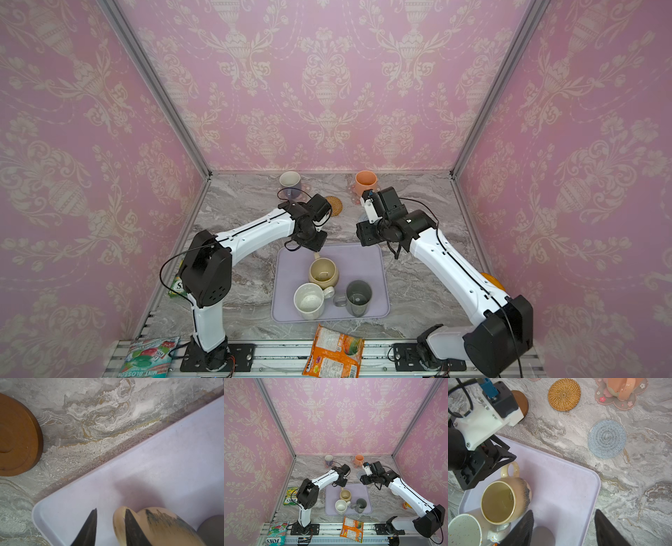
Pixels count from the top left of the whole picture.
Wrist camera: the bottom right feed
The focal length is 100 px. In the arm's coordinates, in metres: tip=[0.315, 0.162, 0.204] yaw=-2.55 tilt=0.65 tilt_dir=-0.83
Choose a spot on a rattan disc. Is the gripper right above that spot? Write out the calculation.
Rattan disc: at (564, 394)
Where the gripper would land: (570, 491)
Offset right in the picture ≈ -0.018 m
Offset up in the picture ≈ 0.284 m
Picture right, in the arm's axes = (cos(yaw), sin(yaw)) = (cos(-2.55), sin(-2.55)) = (-0.830, -0.558)
Picture up, in the arm's axes = (-sin(yaw), cos(yaw)) = (0.558, -0.830)
Move = offset right × picture right + offset up × picture up = -0.018 × (-0.830, -0.558) + 0.284 × (0.558, -0.830) = (0.173, -0.226) m
New position = tip + move = (0.315, 0.162) + (0.173, -0.226) = (0.488, -0.064) m
Length of the move = √(0.173² + (-0.226)²) = 0.285 m
Lined up (within 0.02 m)? 0.285 ≥ 0.02, so no
